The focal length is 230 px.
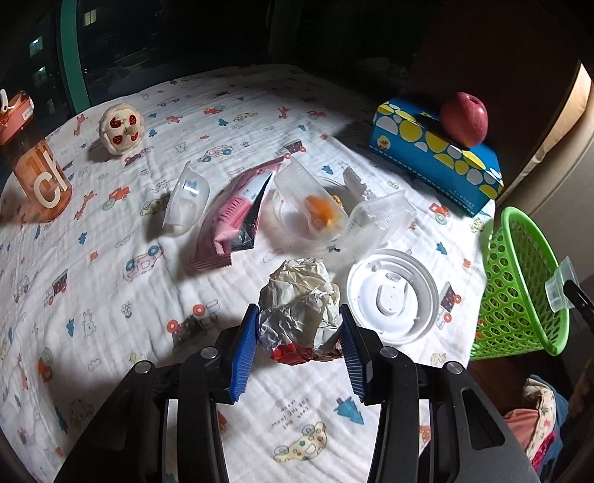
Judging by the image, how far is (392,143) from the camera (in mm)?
303

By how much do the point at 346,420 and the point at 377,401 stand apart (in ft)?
0.394

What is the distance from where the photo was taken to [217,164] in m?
0.276

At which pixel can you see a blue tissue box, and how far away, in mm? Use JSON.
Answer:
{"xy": [434, 149], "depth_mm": 260}

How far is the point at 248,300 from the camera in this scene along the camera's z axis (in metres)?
0.192

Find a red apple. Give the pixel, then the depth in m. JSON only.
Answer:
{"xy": [464, 118], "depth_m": 0.206}

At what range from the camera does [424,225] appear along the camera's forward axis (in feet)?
0.862

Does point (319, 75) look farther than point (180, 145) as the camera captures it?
Yes

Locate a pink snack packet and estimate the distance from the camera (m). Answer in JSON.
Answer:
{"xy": [230, 215], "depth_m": 0.191}

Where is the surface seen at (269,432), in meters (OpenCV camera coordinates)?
(-0.021, 0.139, 0.136)

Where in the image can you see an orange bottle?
(35, 167)

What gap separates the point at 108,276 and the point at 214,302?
127mm

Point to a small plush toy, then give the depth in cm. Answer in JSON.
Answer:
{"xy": [120, 128], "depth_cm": 22.8}

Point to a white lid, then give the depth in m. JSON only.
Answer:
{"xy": [391, 294], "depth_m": 0.209}

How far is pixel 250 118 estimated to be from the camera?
1.143 ft

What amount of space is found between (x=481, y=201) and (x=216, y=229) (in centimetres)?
36.7

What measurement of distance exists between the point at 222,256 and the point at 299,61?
0.748 meters

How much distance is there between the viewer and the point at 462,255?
243mm

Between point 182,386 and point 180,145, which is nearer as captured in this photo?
point 182,386

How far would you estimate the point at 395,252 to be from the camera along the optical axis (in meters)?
0.221

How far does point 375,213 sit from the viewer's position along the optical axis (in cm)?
18.3

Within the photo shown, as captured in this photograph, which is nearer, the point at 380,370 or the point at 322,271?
the point at 380,370

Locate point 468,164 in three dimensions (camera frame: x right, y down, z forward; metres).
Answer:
(0.243, -0.125, 0.237)
